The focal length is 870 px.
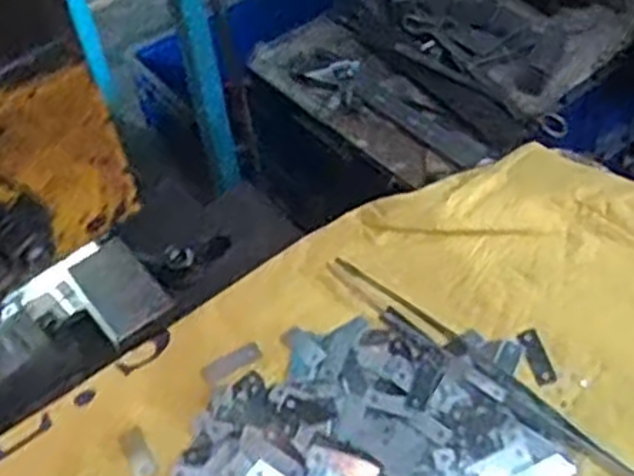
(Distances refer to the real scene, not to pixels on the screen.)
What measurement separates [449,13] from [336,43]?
0.136 metres

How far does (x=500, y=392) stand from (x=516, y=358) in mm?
26

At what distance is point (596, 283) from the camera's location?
0.514m

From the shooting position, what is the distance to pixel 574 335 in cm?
49.9

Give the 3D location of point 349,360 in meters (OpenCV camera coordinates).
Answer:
(0.018, 0.070, 0.501)

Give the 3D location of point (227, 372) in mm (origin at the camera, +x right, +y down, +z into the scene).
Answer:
(-51, 77, 510)

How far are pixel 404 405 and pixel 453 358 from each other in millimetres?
41

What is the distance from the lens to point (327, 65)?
0.978 m

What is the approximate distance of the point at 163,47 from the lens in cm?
124.4

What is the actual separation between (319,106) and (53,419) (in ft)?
1.739

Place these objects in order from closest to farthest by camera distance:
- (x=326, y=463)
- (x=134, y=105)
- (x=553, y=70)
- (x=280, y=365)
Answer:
1. (x=326, y=463)
2. (x=280, y=365)
3. (x=553, y=70)
4. (x=134, y=105)

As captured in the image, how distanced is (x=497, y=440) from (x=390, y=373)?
0.070 m

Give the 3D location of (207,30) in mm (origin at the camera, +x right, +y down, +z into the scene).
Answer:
(-119, -227, 955)

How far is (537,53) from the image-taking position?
94.0 centimetres

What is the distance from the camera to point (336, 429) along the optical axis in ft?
1.538

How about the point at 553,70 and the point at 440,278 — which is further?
the point at 553,70

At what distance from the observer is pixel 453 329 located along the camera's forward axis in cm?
51.1

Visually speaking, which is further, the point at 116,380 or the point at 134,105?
the point at 134,105

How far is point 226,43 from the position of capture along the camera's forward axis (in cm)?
96.5

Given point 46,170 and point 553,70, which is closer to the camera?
point 46,170

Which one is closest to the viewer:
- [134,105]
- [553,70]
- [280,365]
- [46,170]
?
[46,170]

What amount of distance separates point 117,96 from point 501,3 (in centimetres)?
61.0

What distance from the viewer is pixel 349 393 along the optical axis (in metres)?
0.484
